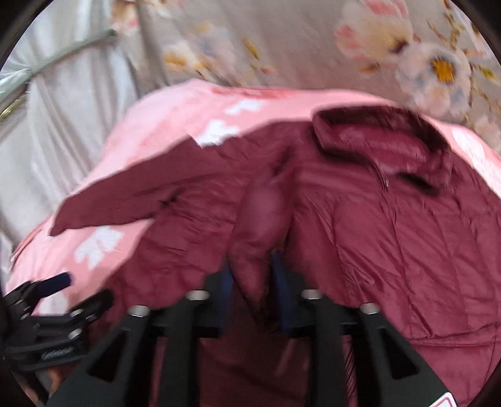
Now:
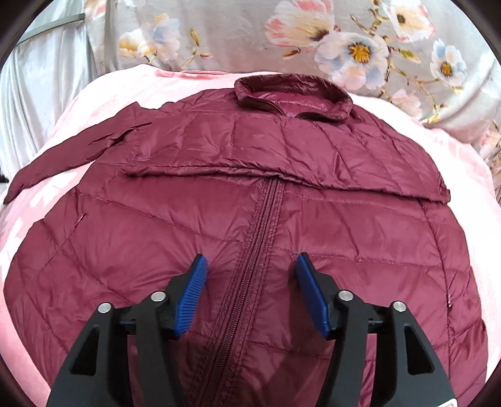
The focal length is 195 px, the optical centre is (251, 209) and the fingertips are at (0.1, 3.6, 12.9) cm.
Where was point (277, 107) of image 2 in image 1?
[369, 157]
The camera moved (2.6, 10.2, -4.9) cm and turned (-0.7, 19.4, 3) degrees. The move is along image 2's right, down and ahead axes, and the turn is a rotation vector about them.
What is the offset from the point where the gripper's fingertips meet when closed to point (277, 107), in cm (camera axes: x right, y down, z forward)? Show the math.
Same point in image 1: (369, 157)
Lens distortion: too large to triangulate
Depth by eye ≈ 28.6 cm
Right of the camera ≈ 4.3 cm
Down from the camera ≈ -16.9 cm
From the fingertips = (right, down, depth) - fingertips = (4.3, -16.9, 28.6) - (0.1, 3.6, 12.9) = (4.2, -20.5, 15.7) cm
Is that point where the fingertips would close? no
